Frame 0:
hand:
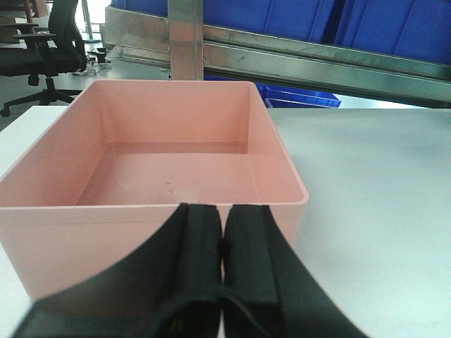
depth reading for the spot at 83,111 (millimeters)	441
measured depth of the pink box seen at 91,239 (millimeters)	259
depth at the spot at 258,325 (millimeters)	65
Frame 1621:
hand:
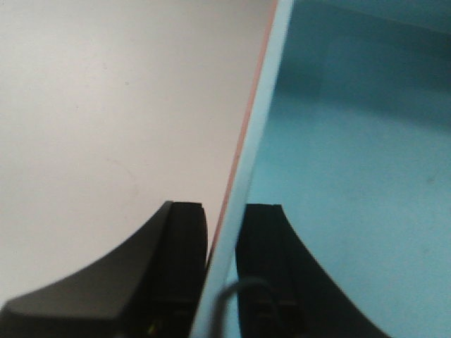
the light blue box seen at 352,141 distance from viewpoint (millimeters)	200
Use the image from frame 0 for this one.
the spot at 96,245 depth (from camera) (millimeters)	263
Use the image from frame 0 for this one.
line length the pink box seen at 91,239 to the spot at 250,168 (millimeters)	270
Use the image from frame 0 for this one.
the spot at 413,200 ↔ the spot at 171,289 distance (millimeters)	456
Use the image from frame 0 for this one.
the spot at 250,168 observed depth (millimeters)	486
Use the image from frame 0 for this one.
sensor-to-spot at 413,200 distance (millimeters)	444
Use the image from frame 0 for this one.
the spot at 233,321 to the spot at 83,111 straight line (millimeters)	416
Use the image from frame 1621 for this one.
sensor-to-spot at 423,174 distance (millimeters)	198
